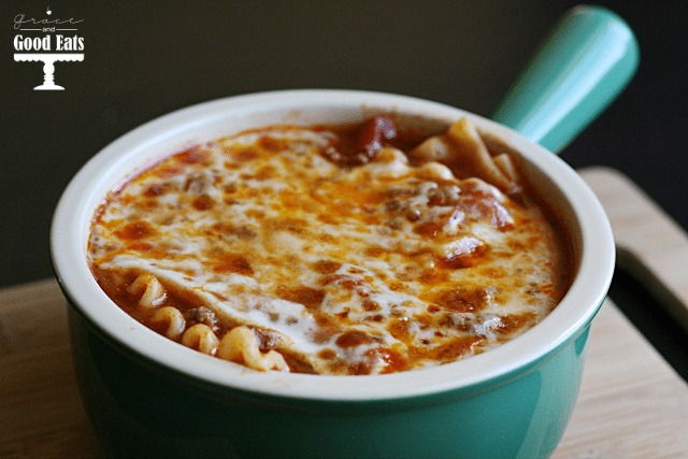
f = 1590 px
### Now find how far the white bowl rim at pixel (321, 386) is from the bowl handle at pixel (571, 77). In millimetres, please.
155 millimeters or so.

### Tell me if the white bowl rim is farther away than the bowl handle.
no

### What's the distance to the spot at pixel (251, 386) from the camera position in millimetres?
It's about 330 millimeters away.

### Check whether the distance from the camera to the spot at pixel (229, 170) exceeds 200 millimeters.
yes

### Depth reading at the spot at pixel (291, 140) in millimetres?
I'd estimate 428 millimeters.

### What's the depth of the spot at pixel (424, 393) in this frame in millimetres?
332 millimeters from the camera.

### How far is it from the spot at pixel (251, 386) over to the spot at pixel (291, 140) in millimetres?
Approximately 113 millimeters.

